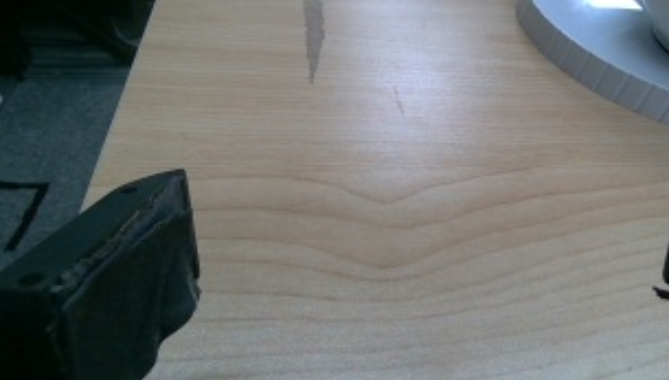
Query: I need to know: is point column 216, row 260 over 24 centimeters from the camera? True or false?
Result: false
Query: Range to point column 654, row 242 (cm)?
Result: Point column 654, row 242 sits about 15.6 centimeters away.
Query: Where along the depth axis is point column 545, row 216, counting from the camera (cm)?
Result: Somewhere near 16.2 centimeters.
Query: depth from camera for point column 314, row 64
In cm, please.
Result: 21.4 centimeters or so.
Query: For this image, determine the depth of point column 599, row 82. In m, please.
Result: The camera is 0.212 meters from point column 599, row 82.
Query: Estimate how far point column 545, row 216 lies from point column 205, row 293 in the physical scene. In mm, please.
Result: My estimate is 115 millimeters.
